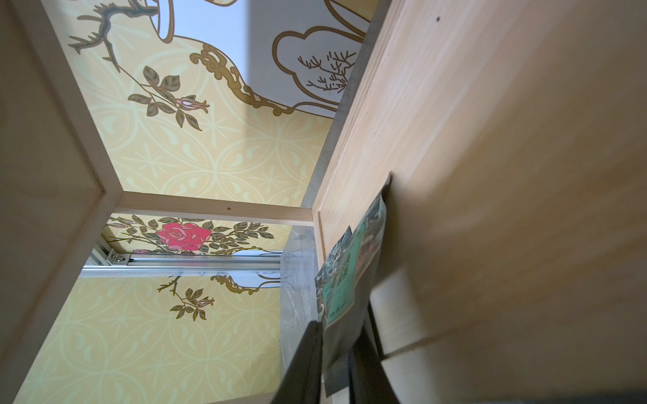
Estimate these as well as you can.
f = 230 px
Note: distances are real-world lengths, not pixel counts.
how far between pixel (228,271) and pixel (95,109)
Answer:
17.5 inches
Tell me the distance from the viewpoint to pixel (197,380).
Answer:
19.5 inches
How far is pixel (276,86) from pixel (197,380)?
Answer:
23.1 inches
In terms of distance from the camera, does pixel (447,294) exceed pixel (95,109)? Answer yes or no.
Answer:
No
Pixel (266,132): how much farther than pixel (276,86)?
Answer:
2.0 inches
